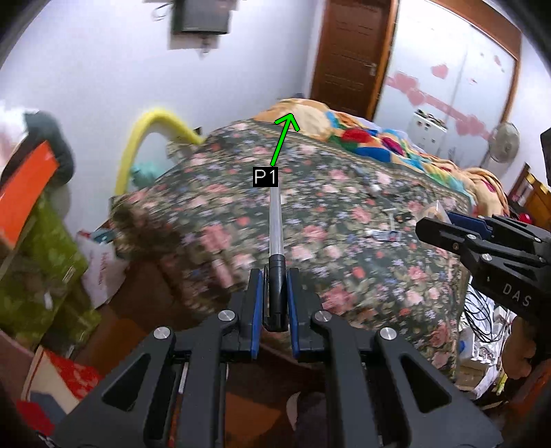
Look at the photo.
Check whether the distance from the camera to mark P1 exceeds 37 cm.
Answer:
yes
